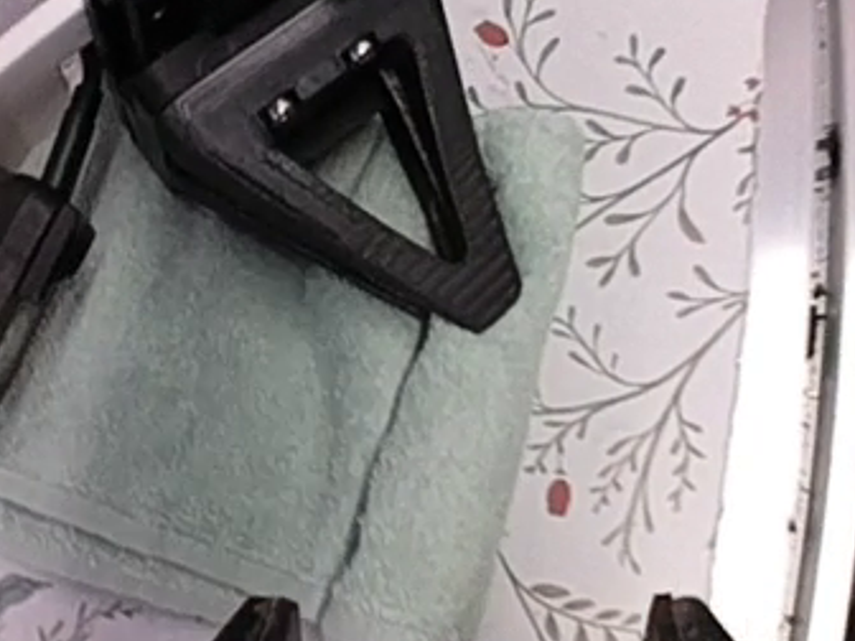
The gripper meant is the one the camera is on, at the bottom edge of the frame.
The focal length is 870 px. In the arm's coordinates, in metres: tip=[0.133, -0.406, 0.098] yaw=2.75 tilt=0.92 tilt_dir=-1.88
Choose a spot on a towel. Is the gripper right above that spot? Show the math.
Towel: at (227, 428)
Going straight down, the gripper lands at: (524, 624)
Offset right in the picture ≈ -0.065 m
Offset up in the picture ≈ 0.042 m
Picture right, in the arm's axes = (cos(yaw), sin(yaw)) = (cos(2.75), sin(2.75)) = (-0.924, 0.382)
Picture up, in the arm's axes = (-sin(yaw), cos(yaw)) = (-0.382, -0.924)
Move = offset right · picture right + offset up · picture up = -0.065 · (-0.924, 0.382) + 0.042 · (-0.382, -0.924) = (0.044, -0.064) m
Goal = tip + move = (0.133, -0.406) + (0.044, -0.064) = (0.177, -0.470) m
Length of the move = √(0.044² + (-0.064)²) = 0.078 m
Lined up (within 0.02 m)? 0.078 ≥ 0.02, so no
